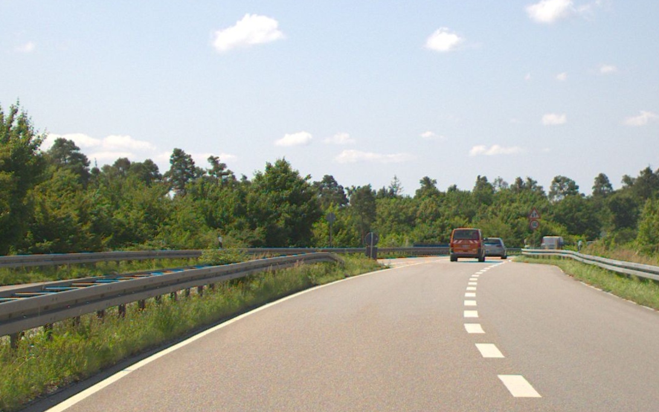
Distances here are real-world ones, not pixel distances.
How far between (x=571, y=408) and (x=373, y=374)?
4319 mm

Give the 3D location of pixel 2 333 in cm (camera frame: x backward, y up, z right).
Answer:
(-1741, -106, -275)

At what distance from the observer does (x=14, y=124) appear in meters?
64.2

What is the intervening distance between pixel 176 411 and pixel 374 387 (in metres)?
3.17

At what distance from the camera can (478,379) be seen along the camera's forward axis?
2137cm

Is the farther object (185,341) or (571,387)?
(185,341)

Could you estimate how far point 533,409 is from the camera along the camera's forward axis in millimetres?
17705

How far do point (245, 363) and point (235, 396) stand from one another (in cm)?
473

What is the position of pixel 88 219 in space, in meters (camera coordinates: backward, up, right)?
(-79.57, -0.52, -9.23)

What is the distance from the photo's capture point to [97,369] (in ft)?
68.6

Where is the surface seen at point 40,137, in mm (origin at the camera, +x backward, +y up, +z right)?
(-68254, 2227, -9475)

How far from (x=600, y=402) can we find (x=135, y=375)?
5170mm

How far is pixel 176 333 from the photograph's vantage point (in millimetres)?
27112

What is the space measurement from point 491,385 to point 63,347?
463 centimetres

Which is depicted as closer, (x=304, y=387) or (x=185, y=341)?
(x=304, y=387)

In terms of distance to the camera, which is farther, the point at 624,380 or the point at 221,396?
the point at 624,380

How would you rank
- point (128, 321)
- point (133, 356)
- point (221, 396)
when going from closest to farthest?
1. point (221, 396)
2. point (133, 356)
3. point (128, 321)

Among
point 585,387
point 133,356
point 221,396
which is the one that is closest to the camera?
point 221,396

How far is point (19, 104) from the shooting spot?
7032cm

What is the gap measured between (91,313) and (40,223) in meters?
47.1

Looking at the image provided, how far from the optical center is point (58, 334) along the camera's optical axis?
22.1 metres

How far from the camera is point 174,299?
108ft

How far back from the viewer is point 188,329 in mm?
28711
